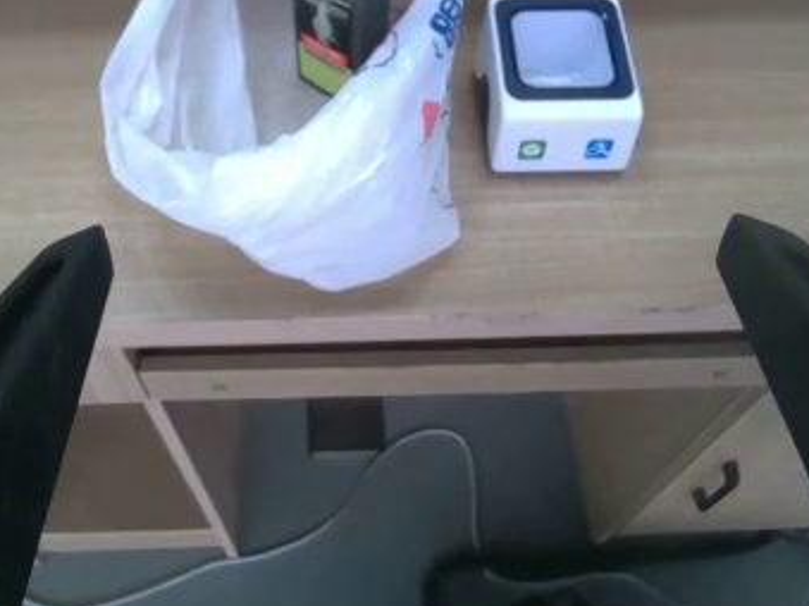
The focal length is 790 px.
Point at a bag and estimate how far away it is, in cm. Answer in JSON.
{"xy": [304, 172], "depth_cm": 42.5}
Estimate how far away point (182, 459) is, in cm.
77.3
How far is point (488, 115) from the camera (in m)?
0.543
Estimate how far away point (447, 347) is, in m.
0.556
